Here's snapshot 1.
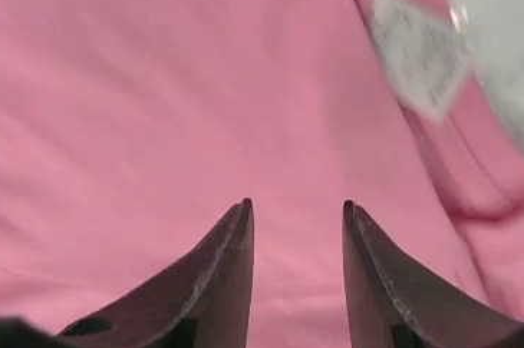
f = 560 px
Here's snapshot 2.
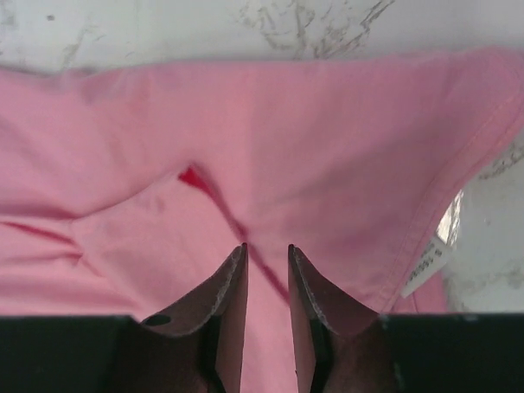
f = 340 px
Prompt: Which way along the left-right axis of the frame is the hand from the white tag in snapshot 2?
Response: left

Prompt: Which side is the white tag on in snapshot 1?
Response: right

